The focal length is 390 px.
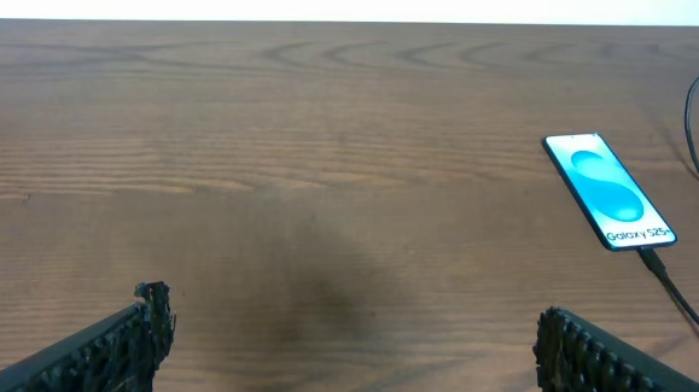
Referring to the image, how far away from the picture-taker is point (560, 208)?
0.407 metres

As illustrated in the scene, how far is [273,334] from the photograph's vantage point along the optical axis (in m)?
0.313

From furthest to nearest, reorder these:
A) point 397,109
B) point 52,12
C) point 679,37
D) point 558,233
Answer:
point 679,37
point 52,12
point 397,109
point 558,233

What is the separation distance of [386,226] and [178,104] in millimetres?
297

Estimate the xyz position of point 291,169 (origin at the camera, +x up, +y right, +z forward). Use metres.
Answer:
(0.029, -0.062, 0.419)

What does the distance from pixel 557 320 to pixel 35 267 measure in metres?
0.403

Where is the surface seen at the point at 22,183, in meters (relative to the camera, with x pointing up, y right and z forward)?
(0.012, -0.325, 0.389)

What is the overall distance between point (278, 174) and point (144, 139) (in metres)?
0.160

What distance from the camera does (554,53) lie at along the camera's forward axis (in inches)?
23.57

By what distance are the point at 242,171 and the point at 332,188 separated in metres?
0.097

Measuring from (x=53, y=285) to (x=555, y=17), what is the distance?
0.776m

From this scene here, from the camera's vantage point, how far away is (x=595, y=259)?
1.213 feet

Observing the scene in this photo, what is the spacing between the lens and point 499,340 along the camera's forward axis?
12.55 inches

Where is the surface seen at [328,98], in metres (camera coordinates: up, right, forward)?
(0.124, -0.026, 0.497)

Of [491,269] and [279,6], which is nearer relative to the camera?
[491,269]

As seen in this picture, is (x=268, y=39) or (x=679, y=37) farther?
(x=679, y=37)

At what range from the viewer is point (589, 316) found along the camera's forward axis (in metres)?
0.335

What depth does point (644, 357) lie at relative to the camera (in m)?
0.069

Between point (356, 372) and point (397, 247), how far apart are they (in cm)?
11.6

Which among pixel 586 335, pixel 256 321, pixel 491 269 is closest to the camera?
pixel 586 335

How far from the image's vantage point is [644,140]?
480 millimetres

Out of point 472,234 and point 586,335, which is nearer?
point 586,335

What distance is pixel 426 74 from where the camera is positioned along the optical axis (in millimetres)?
542
